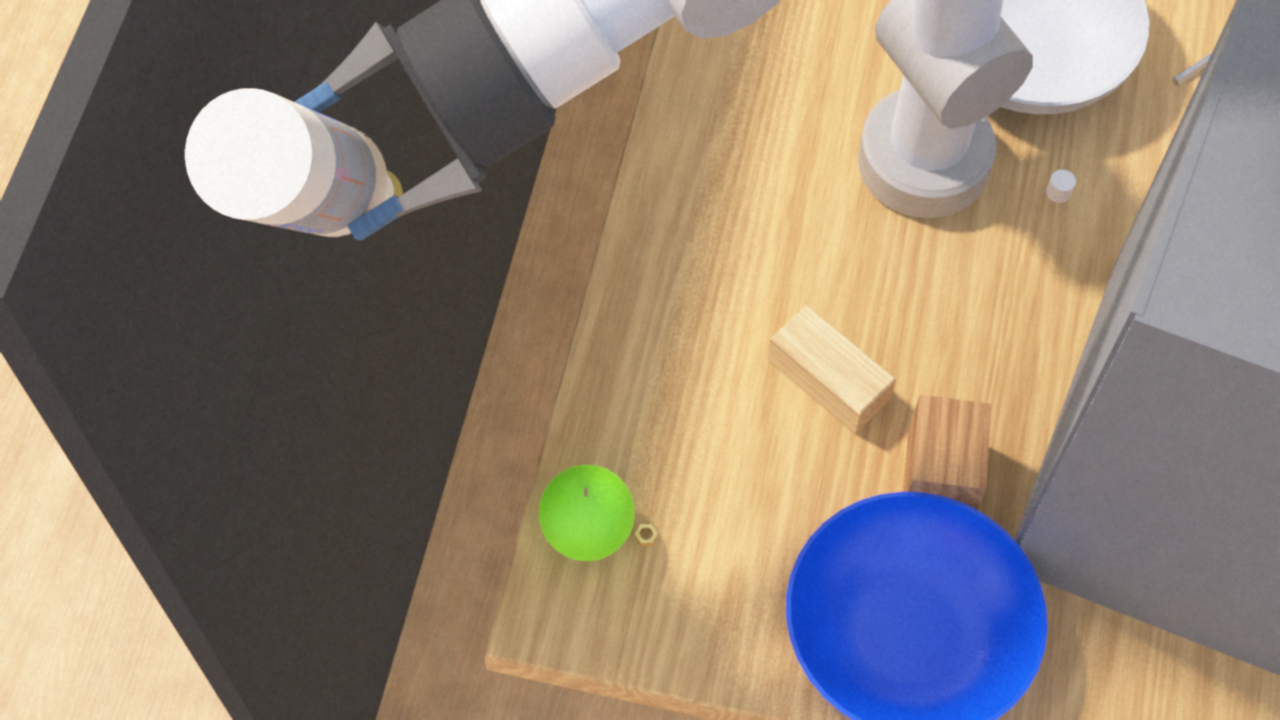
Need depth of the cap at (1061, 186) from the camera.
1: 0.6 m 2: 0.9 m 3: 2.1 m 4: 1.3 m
4: 1.3 m
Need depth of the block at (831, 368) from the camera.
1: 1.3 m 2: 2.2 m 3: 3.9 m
1: 1.3 m
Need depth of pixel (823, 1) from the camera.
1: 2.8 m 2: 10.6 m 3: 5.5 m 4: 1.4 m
4: 1.4 m
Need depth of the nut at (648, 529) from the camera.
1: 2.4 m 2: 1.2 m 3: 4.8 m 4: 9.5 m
2: 1.2 m
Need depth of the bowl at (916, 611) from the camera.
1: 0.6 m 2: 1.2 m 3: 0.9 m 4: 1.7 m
2: 1.2 m
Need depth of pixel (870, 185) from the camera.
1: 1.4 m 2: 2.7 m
1: 1.4 m
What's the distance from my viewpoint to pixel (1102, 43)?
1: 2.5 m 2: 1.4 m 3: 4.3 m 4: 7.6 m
2: 1.4 m
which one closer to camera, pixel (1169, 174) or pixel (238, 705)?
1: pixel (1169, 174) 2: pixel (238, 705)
1: pixel (1169, 174)
